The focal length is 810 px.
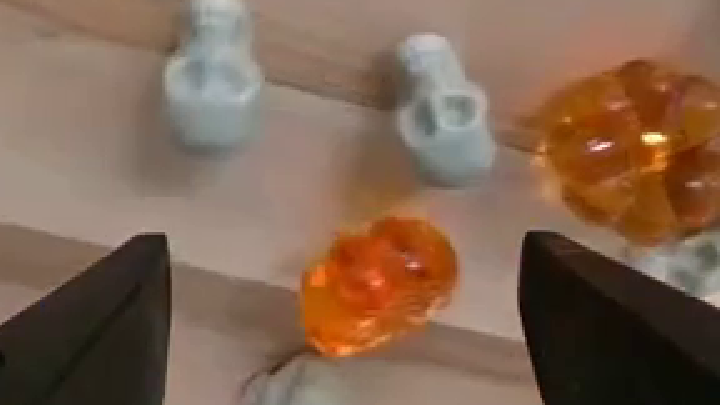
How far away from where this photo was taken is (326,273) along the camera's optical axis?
113 mm

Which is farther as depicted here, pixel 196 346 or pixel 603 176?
pixel 196 346

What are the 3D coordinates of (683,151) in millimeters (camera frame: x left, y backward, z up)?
(-39, -101, 6)

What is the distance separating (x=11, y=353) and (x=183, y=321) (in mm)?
60

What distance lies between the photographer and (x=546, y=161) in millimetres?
113

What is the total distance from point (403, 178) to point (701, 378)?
51mm

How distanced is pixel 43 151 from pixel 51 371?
4.7 centimetres

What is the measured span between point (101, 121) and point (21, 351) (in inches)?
1.60

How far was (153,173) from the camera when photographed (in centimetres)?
11.0

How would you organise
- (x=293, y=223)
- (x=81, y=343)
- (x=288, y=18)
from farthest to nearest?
(x=293, y=223), (x=288, y=18), (x=81, y=343)

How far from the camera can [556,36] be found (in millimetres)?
102

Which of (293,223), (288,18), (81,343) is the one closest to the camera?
(81,343)

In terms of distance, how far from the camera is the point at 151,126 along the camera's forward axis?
0.104 metres

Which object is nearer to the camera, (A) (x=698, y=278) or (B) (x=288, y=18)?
(B) (x=288, y=18)

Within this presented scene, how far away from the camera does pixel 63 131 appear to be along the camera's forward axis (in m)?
0.103

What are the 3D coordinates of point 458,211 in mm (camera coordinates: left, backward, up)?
(-14, -120, -1)

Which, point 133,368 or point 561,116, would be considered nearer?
point 133,368

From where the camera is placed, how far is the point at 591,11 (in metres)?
0.100

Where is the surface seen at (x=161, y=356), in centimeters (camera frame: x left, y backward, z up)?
(2.4, -9.8, -1.8)

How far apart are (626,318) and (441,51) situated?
0.037m

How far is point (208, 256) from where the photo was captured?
12.1 cm

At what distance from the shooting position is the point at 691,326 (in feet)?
0.266
